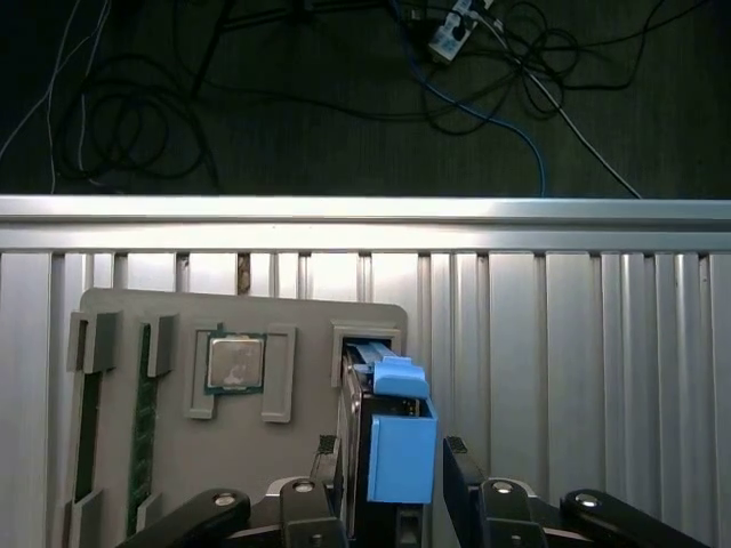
Prompt: Distance, the counter @ 594,364 to the point at 27,83?
Response: 138.4 cm

Prompt: Estimate the camera's range to the counter @ 594,364.
Response: 30.4 cm

Prompt: Estimate depth: the memory stick @ 145,434.
Response: 26.7 cm

Prompt: Is the processor chip @ 234,362 further back in the scene than the disk @ 388,451? Return a boolean.
Response: True

